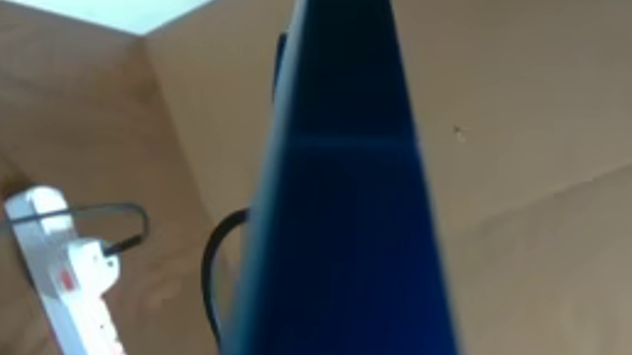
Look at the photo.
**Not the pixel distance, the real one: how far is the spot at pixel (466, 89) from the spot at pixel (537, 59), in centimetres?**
roughly 9.2 centimetres

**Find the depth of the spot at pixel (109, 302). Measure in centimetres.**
Around 79.6 centimetres.

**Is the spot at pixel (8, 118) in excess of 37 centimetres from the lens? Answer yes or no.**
yes

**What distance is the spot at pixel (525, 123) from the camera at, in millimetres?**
About 983 millimetres from the camera.

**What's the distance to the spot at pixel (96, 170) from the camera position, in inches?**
Approximately 34.3 inches.

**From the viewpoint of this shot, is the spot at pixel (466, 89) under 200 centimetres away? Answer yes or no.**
yes

